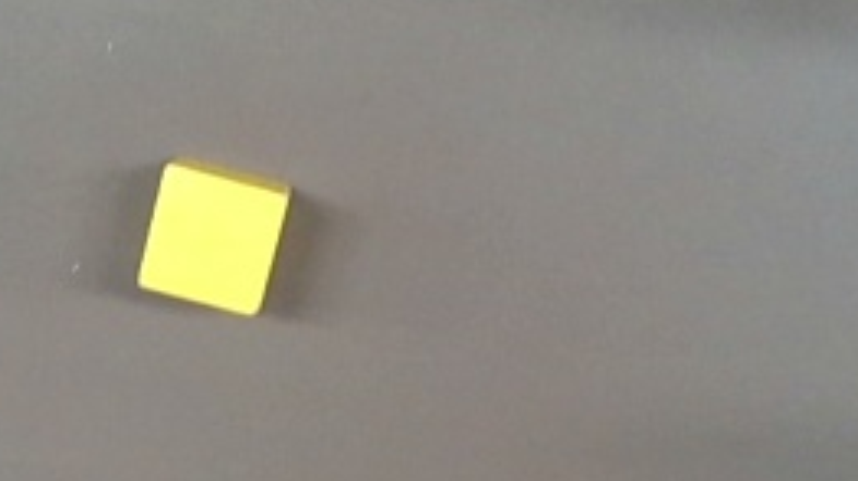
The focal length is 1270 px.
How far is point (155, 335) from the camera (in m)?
0.56
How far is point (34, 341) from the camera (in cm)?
55.8
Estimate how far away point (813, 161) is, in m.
0.52
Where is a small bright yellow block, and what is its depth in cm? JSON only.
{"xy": [217, 217], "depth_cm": 49.4}
